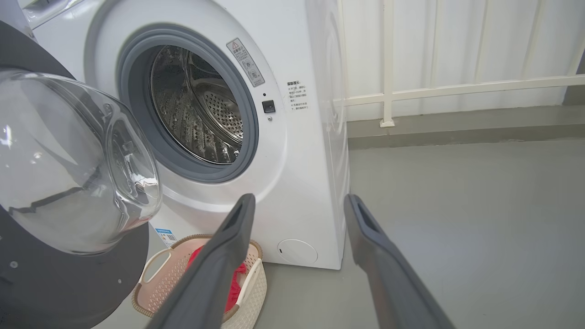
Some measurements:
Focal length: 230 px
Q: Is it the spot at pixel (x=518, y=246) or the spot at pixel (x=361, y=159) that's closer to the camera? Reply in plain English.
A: Out of the spot at pixel (x=518, y=246) and the spot at pixel (x=361, y=159), closest to the camera is the spot at pixel (x=518, y=246).
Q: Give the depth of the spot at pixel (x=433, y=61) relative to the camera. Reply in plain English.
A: The depth at the spot at pixel (x=433, y=61) is 98.1 centimeters.
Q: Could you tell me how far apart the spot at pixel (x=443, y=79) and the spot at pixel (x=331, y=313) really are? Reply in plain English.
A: Between the spot at pixel (x=443, y=79) and the spot at pixel (x=331, y=313), the distance is 107.8 centimeters.
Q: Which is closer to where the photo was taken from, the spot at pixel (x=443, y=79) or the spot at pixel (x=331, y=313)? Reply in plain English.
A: Between the spot at pixel (x=443, y=79) and the spot at pixel (x=331, y=313), the one more in the foreground is the spot at pixel (x=331, y=313).
